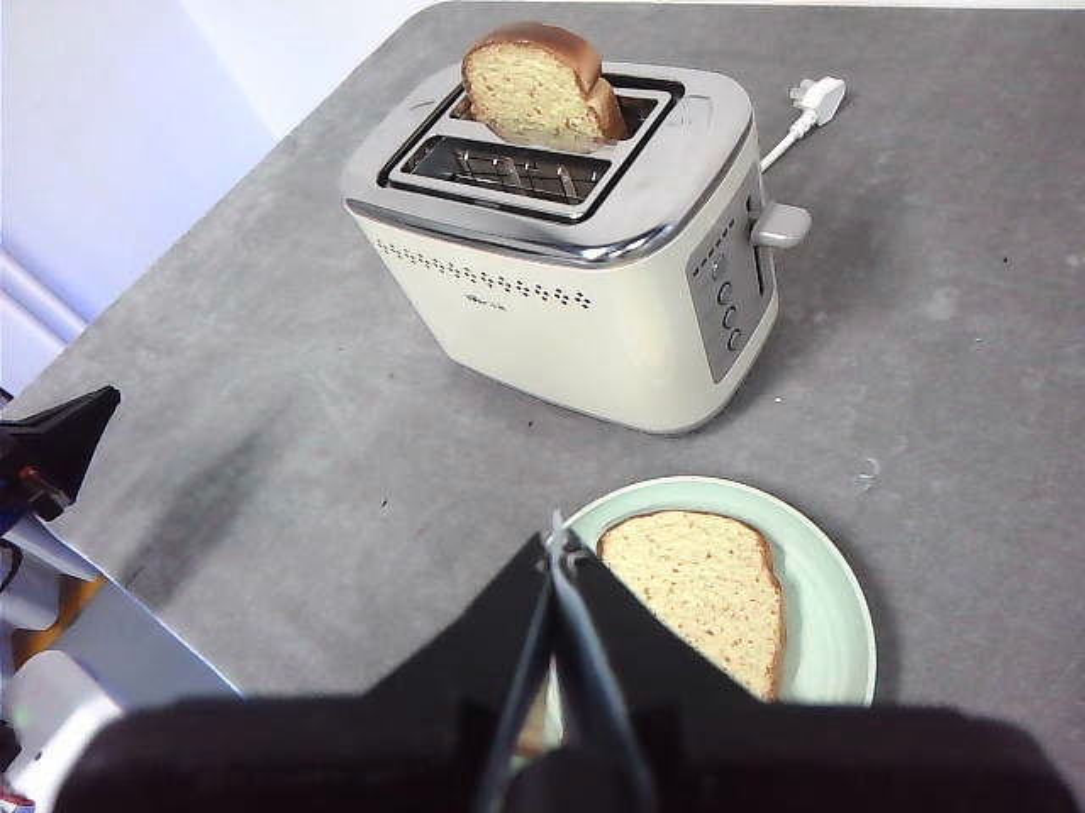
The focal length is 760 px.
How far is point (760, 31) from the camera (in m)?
0.78
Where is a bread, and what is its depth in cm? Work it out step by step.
Position in the image: (695, 566)
Endpoints: (637, 515), (784, 639)
Size in the image = √((784 - 637)² + (639 - 515)²) = 192 px
Real size ≈ 10.8 cm
Distance from the camera = focal length × real size / size in the image = 760 × 10.8 / 192 = 42.8 cm
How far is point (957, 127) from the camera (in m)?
0.61
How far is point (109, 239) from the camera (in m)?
1.48
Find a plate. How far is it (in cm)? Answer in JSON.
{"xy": [831, 661], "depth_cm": 40.2}
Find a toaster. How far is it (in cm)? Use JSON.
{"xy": [600, 280], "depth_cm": 39.7}
